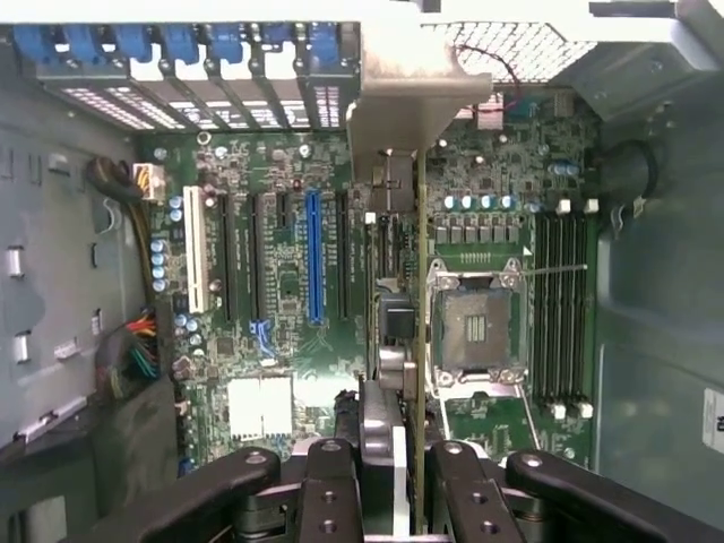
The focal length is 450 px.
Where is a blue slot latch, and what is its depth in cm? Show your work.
Position in the image: (227, 46)
Edge pixels: (209, 46), (240, 42)
Size in the image = sqrt((240 - 209)^2 + (46 - 42)^2) = 31 px
Real size ≈ 1.3 cm
Distance = focal length * real size / size in the image = 450 * 1.3 / 31 = 18.9 cm
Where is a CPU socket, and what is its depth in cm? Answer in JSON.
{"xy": [475, 328], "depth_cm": 32.5}
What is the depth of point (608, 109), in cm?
25.8
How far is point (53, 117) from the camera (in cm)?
22.1
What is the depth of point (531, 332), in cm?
32.8
